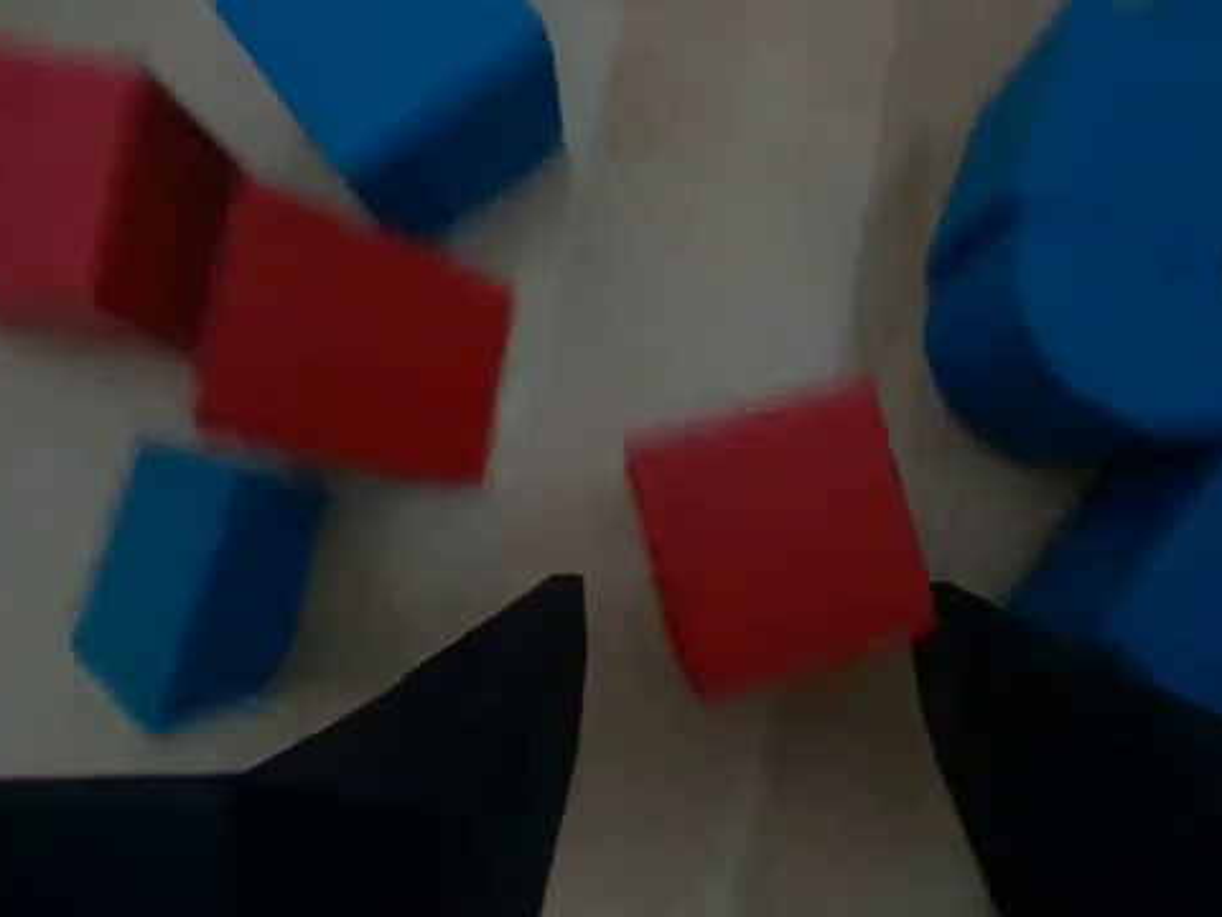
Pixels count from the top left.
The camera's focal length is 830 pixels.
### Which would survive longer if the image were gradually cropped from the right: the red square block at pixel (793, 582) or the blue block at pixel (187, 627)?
the blue block

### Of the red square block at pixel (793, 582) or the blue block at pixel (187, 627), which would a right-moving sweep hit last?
the red square block

